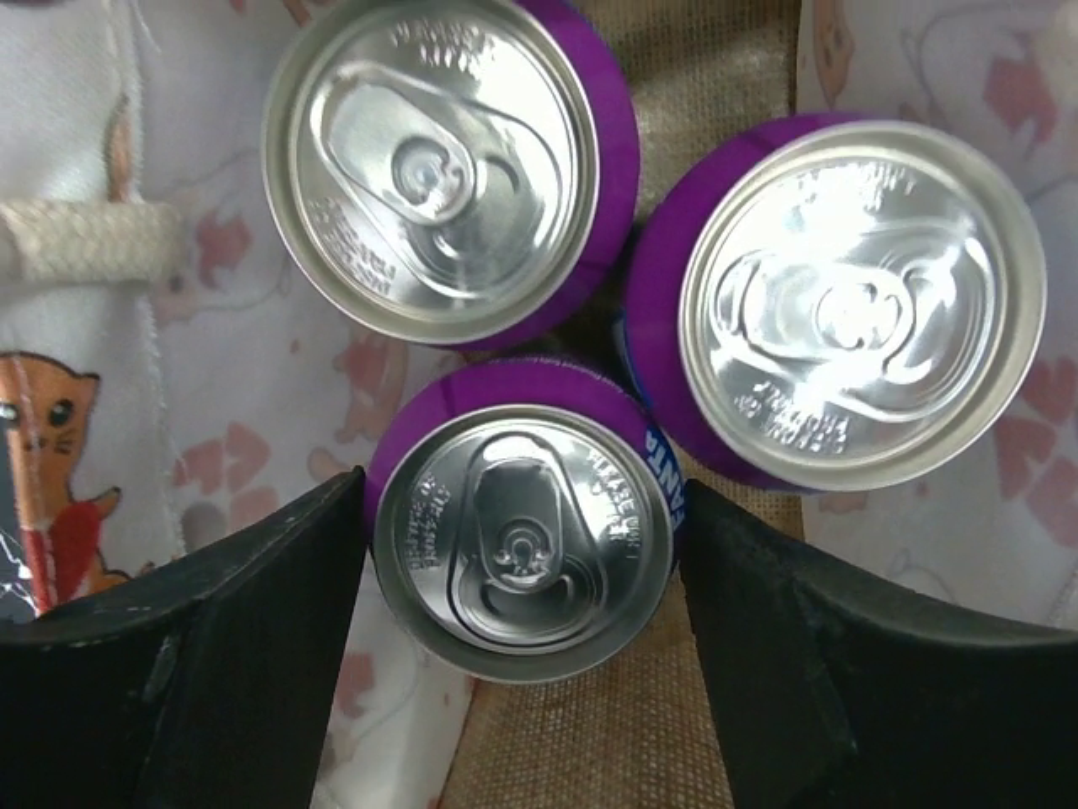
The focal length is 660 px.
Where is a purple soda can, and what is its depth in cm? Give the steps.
Position in the image: (450, 142)
Edges: (265, 175), (639, 175)
Span in the image = 639 - 265 = 374 px
Real span ≈ 6.0 cm
Distance from the camera = focal length × real span / span in the image = 660 × 6.0 / 374 = 10.6 cm
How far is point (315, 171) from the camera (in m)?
0.10
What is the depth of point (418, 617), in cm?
11.1
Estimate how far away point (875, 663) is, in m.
0.06
